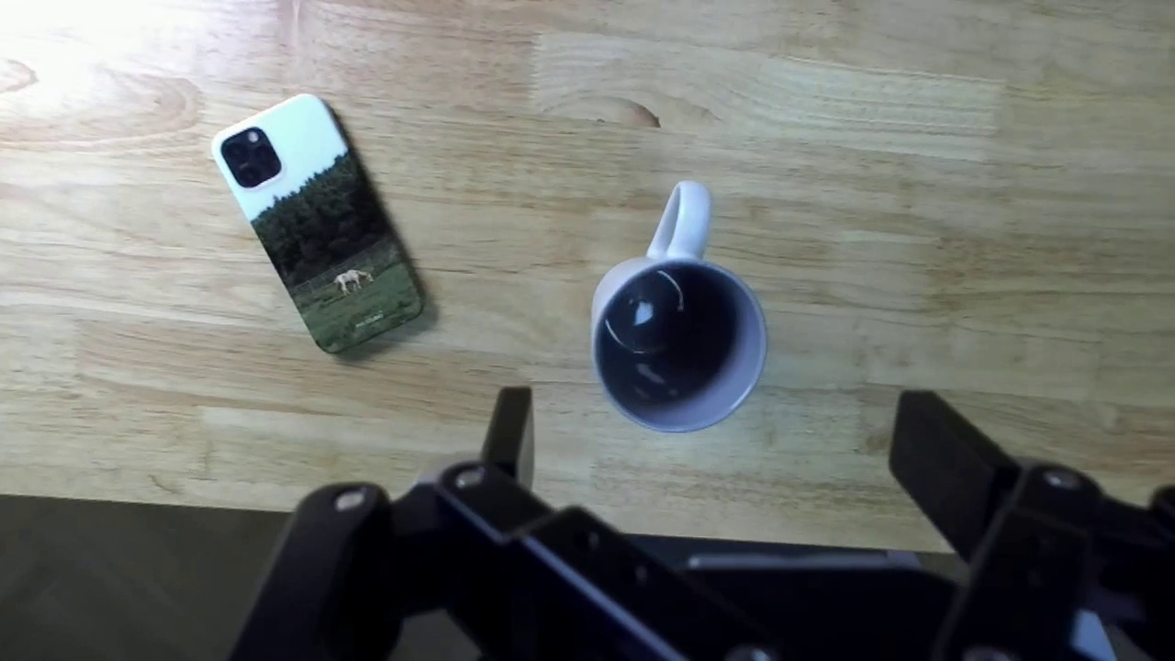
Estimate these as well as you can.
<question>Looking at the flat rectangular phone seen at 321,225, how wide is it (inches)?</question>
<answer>Around 3.1 in, I'd say.</answer>
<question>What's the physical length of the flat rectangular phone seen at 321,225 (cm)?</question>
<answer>It measures roughly 15.0 cm.</answer>
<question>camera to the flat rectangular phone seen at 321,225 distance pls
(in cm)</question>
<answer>I'd say 41.4 cm.</answer>
